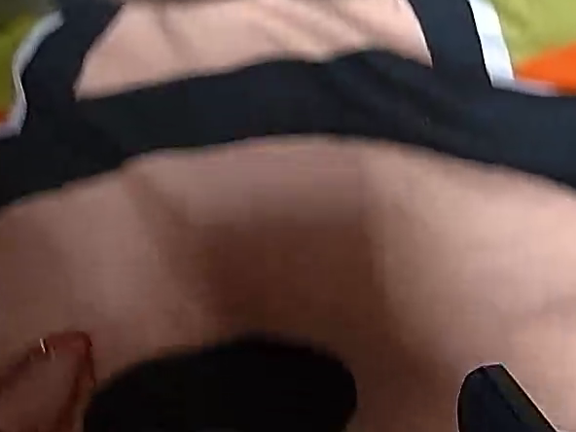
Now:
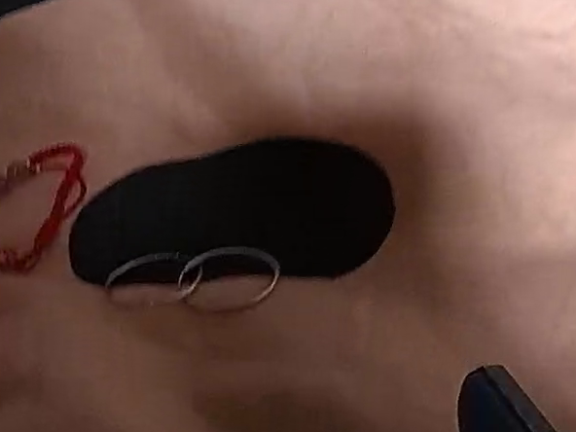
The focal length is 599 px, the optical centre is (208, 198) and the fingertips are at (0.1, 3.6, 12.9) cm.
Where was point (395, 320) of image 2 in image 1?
out of view
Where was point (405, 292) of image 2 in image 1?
out of view
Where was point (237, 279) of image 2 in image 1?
out of view
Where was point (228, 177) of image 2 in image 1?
[217, 374]
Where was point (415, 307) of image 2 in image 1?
out of view
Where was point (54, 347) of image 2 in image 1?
out of view
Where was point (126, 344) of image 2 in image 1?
out of view
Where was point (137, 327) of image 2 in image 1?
out of view
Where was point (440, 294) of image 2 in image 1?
out of view
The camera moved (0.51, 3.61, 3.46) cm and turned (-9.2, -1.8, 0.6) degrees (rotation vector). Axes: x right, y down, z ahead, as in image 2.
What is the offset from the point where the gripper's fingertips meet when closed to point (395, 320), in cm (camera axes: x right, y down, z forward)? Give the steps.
Same point in image 1: out of view, so can't triangulate
Estimated depth ~ 14.8 cm
Right of the camera ~ 4.8 cm
Down from the camera ~ 3.2 cm
From the fingertips = (right, down, depth) - fingertips = (4.8, 3.2, 14.8) - (0.1, 3.6, 12.9) = (4.7, -0.4, 1.9) cm
Between the fingers? no
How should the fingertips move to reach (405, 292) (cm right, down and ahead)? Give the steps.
Same point in image 1: out of view, so can't triangulate
Estimated depth ~ 15.5 cm
Right of the camera ~ 5.3 cm
Down from the camera ~ 2.5 cm
From the fingertips = (right, down, depth) - fingertips = (5.3, 2.5, 15.5) - (0.1, 3.6, 12.9) = (5.2, -1.1, 2.6) cm
Between the fingers? no
